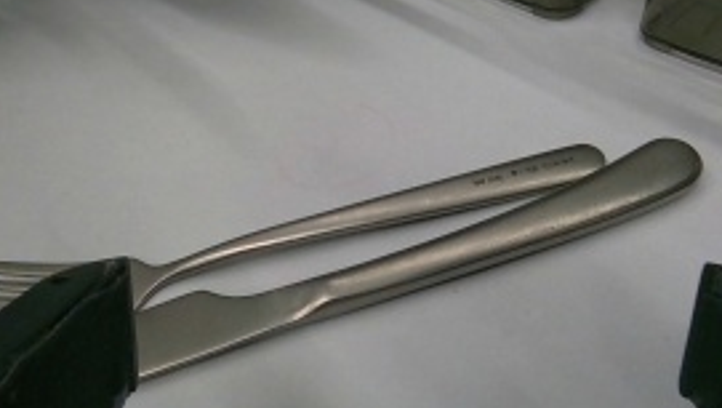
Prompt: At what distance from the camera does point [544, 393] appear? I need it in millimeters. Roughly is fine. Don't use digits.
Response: One hundred twenty-five millimetres.

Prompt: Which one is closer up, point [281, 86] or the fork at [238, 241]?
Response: The fork at [238, 241].

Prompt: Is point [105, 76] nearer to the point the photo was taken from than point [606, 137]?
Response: No.

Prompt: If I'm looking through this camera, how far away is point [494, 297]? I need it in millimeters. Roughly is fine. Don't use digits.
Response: One hundred forty-three millimetres.

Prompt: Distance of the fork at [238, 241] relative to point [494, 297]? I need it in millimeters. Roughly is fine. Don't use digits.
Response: Seventy-three millimetres.

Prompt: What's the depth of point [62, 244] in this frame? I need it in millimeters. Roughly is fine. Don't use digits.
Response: One hundred eighty millimetres.

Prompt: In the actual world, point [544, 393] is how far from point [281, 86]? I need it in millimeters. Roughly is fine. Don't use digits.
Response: One hundred forty millimetres.

